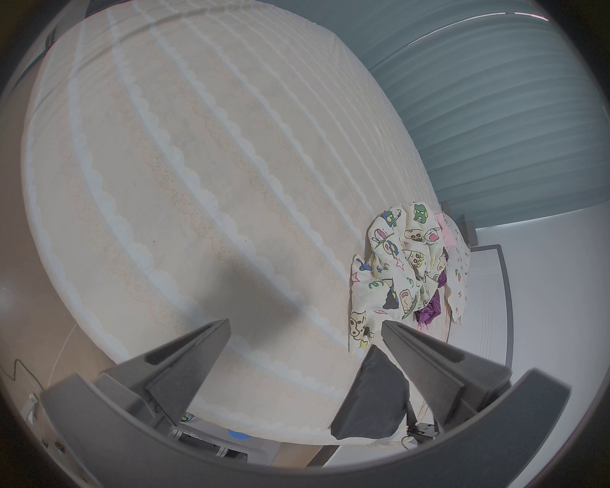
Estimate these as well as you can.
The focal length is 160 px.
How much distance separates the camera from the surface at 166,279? 0.109 metres.
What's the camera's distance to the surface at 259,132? 0.182 metres.
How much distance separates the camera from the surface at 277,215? 0.185 metres.
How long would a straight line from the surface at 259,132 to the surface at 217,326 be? 0.214 metres.
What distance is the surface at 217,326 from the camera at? 0.079 metres.
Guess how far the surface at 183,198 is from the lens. 0.126 metres.
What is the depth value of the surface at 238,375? 0.129 metres.
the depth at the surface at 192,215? 0.130 metres.
